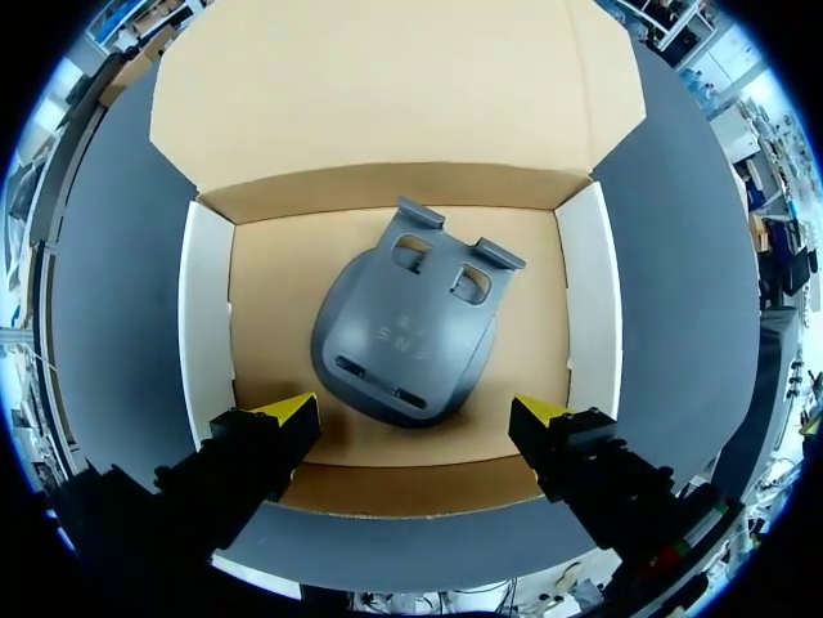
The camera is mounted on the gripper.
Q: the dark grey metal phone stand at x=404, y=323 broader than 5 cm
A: Yes
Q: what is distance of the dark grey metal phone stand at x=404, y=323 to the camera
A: 11.0 cm
